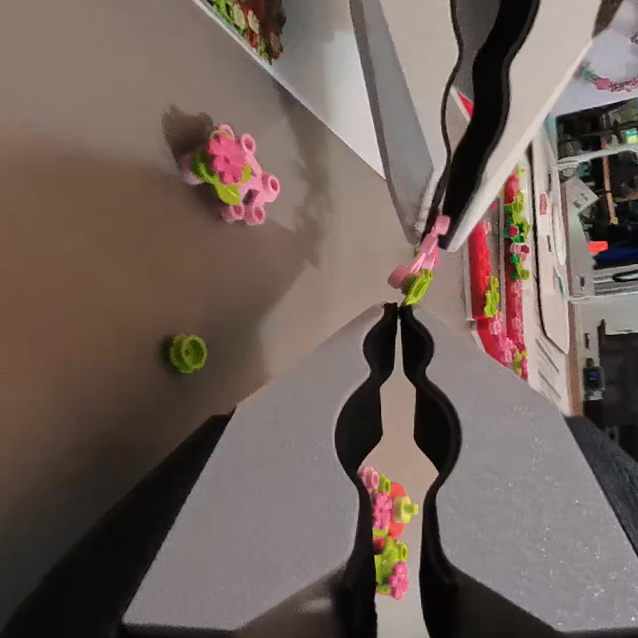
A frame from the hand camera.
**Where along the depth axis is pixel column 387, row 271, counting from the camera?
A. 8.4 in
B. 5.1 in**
A

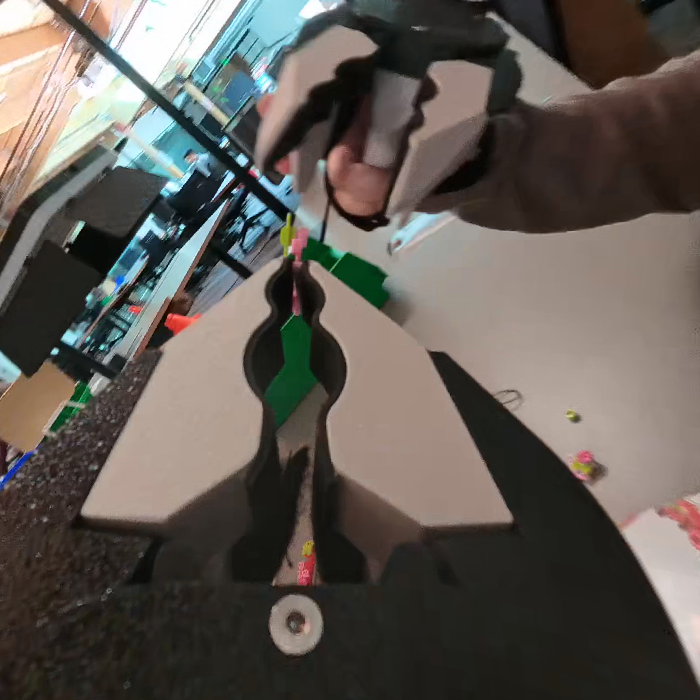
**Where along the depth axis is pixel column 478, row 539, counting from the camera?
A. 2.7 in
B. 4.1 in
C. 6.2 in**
A

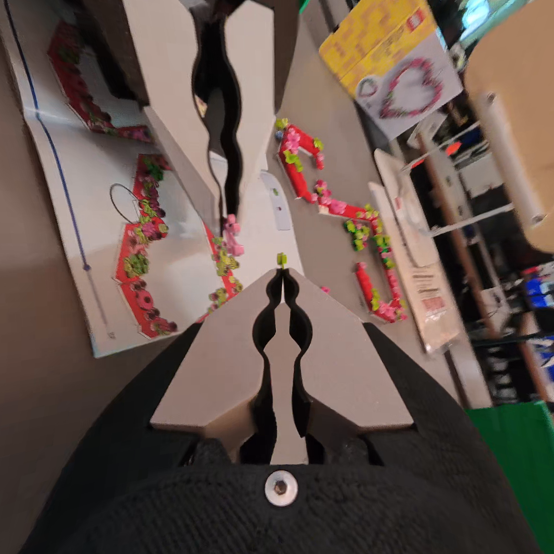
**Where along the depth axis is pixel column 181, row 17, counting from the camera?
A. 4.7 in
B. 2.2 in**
A

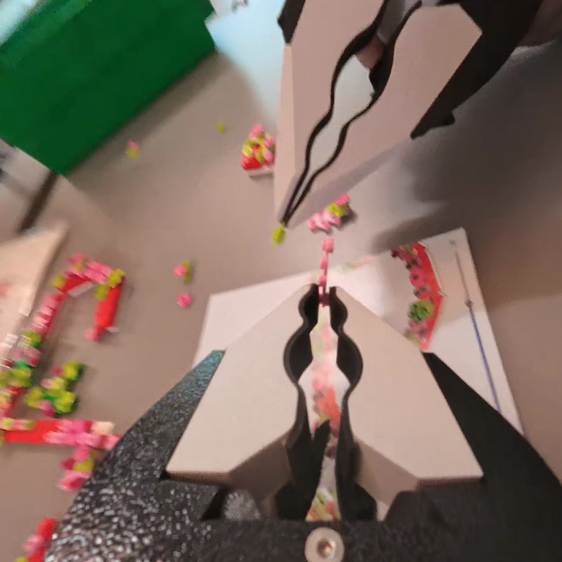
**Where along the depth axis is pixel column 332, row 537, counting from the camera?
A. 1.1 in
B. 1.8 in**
B

